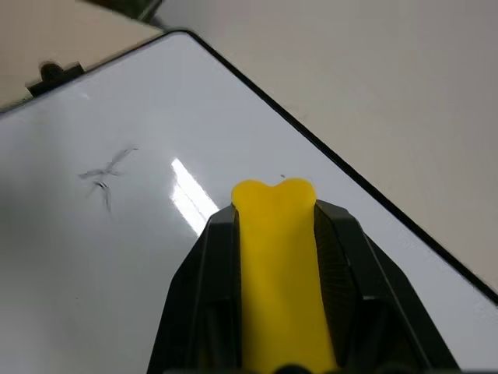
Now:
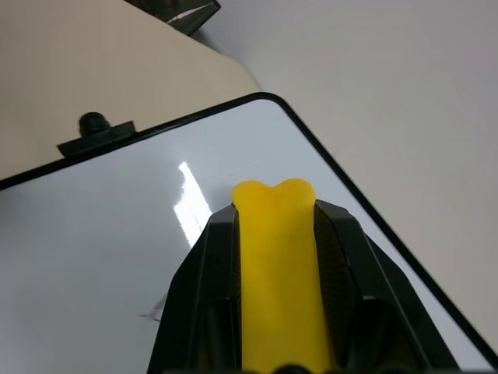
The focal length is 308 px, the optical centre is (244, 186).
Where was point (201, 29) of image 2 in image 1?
[157, 14]
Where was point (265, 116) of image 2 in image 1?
[175, 41]
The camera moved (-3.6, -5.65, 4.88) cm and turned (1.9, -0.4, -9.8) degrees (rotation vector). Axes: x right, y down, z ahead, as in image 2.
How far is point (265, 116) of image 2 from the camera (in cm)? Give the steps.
Match in image 1: (175, 41)
Lens distortion: small
With the camera's turn undone = (175, 41) rotated by (-1.9, 0.4, 9.8) degrees = (203, 44)
Shift in y = 44 − 116 = -72 px
Pixels from centre = 44 − 186 = -142 px
Depth = (focal length × move down − pixels from centre × move ahead) ÷ shift = (308 × (-5.65) − (-142) × 4.88) ÷ (-72) = (-1740.2 − (-692.96)) ÷ (-72) = -1047.24 ÷ (-72) = 14.5 cm
